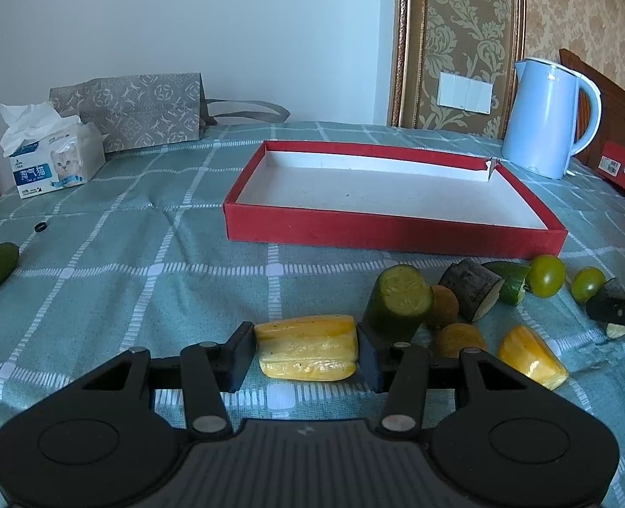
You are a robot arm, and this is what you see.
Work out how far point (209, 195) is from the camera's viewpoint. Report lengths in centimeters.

approx. 33 cm

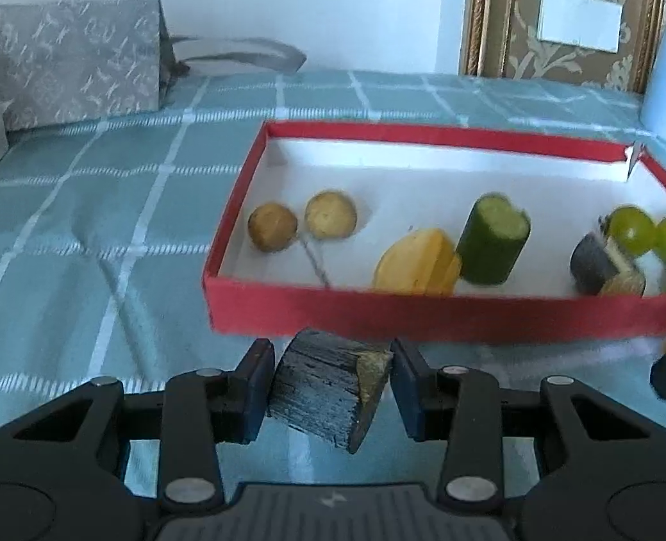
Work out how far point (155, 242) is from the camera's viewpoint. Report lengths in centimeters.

approx. 27 cm

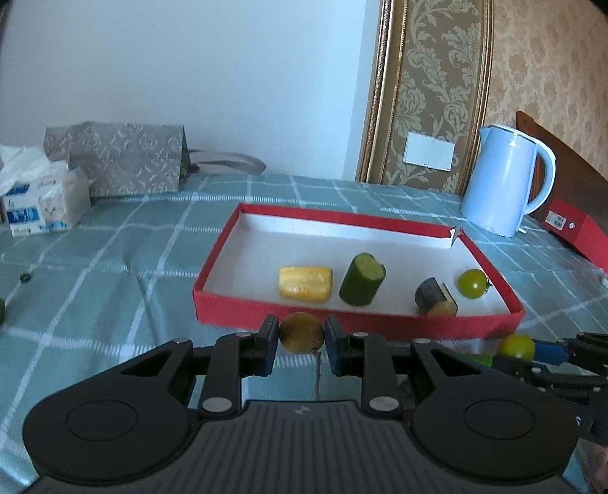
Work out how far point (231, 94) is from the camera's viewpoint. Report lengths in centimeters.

approx. 65 cm

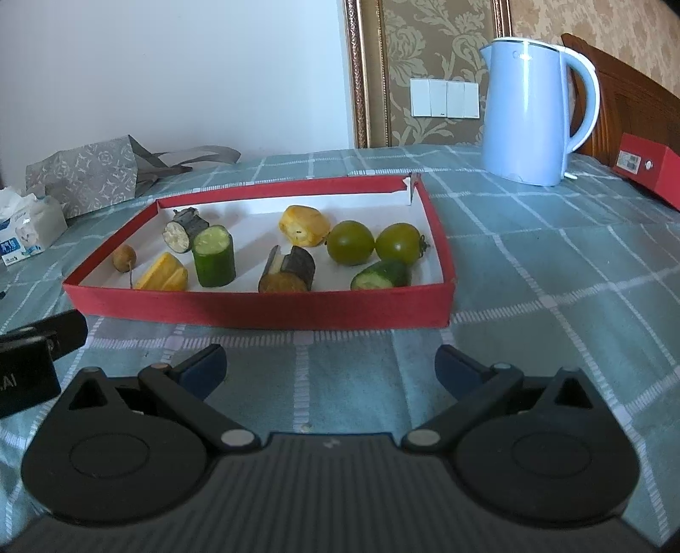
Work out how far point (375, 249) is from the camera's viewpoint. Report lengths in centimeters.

approx. 24 cm

